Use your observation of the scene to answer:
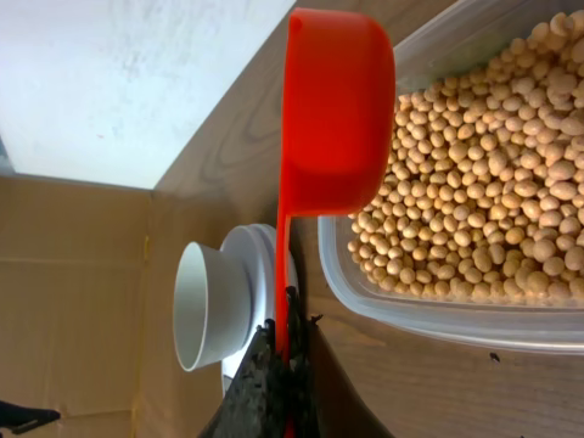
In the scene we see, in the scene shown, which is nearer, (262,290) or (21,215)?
(262,290)

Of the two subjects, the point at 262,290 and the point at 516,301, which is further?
the point at 262,290

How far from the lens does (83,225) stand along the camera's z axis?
1.054 m

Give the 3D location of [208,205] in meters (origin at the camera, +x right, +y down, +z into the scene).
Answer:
(-0.136, -0.023, 0.636)

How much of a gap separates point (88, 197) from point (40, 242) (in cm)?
16.7

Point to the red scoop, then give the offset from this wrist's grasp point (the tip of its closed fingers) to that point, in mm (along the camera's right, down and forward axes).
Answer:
[336,110], offset (14, -60, 0)

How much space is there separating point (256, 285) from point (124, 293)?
2.797 feet

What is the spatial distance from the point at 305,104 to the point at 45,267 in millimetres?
1115

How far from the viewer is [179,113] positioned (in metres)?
0.677

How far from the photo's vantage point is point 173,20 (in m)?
0.454

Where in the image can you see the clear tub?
[476, 319]

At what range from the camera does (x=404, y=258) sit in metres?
0.182

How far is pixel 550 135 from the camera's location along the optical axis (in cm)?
14.5

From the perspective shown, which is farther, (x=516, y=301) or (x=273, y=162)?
(x=273, y=162)

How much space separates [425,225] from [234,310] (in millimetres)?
209

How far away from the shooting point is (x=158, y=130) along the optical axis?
744mm

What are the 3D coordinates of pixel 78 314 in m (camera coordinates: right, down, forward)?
(-0.561, 0.251, 1.011)

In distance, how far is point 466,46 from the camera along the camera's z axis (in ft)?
0.502

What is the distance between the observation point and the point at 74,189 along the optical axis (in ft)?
3.469
